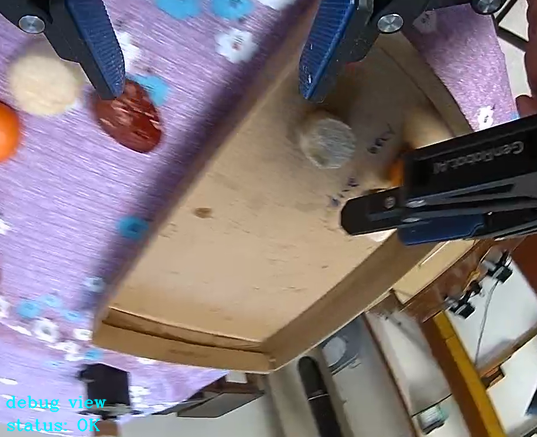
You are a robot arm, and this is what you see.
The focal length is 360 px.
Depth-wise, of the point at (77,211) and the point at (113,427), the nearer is the point at (77,211).
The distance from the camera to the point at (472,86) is two hundred twenty-seven millimetres.
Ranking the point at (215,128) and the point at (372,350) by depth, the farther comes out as the point at (372,350).
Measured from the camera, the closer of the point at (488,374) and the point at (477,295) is the point at (488,374).
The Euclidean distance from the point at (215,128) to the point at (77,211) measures one hundred six millimetres.
